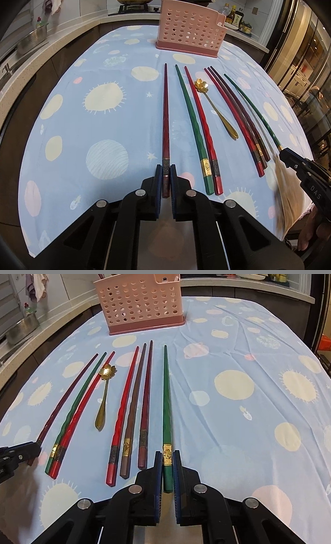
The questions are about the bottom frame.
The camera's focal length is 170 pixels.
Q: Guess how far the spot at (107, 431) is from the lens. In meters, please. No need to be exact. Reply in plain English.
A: The distance from the camera to the spot at (107, 431) is 0.17 meters.
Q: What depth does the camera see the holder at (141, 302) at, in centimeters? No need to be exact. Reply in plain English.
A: The camera sees the holder at (141, 302) at a depth of 30 centimeters.
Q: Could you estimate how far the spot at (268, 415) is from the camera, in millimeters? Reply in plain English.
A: Seen from the camera, the spot at (268, 415) lies at a depth of 156 millimeters.
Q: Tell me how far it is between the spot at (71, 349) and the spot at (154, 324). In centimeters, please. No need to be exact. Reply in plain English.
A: The straight-line distance between the spot at (71, 349) and the spot at (154, 324) is 22 centimeters.
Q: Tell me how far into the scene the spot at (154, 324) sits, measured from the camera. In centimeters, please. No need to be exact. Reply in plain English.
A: The depth of the spot at (154, 324) is 34 centimeters.
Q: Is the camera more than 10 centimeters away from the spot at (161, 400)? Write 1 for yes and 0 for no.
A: 1
